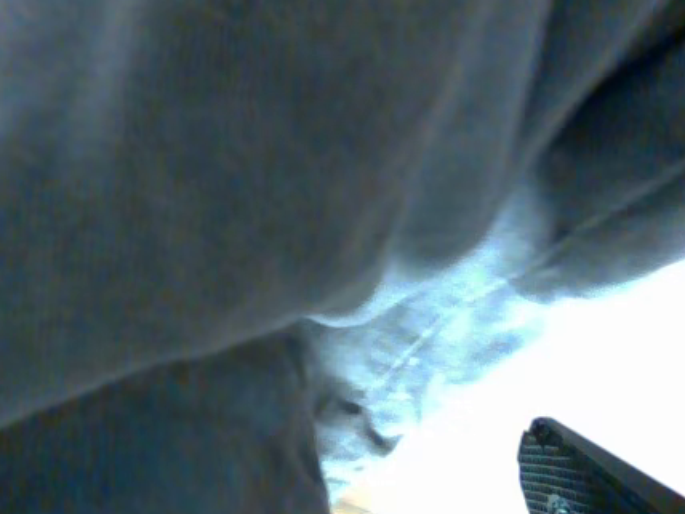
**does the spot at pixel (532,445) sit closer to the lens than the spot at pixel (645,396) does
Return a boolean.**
True

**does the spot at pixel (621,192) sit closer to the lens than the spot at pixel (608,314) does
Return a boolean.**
True

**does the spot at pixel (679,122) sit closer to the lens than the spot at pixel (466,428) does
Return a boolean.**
True

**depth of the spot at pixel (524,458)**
96 millimetres

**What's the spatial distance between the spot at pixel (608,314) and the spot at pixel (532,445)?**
58 millimetres

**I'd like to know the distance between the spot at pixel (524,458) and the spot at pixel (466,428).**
71 millimetres

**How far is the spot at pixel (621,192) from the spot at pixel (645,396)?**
65 millimetres

